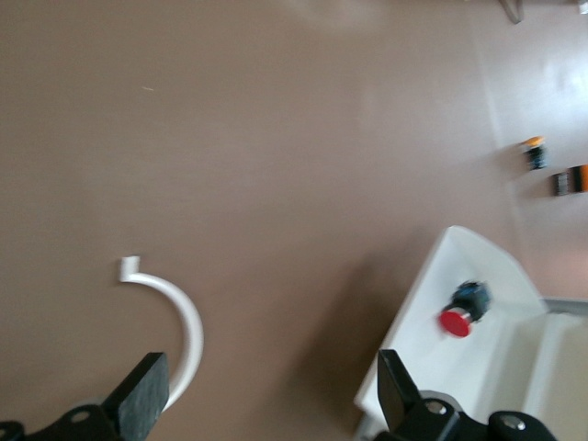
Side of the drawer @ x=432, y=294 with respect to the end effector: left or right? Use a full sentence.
Compared with the jaws, the drawer @ x=432, y=294 is off to the right.
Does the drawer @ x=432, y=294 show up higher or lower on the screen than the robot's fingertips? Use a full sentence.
In the camera image, the drawer @ x=432, y=294 appears higher than the robot's fingertips.
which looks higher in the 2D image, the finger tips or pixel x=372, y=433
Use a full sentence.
In the 2D image, the finger tips appear higher than pixel x=372, y=433.
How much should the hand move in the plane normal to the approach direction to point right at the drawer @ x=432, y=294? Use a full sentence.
Aligning the claw with the drawer @ x=432, y=294 in gripper coordinates takes 17.7 centimetres to the right and 4.8 centimetres down.
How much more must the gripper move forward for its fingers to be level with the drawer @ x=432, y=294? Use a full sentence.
Counting only the direction the gripper points, the drawer @ x=432, y=294 is ahead of the jaw tips by 27.1 centimetres.
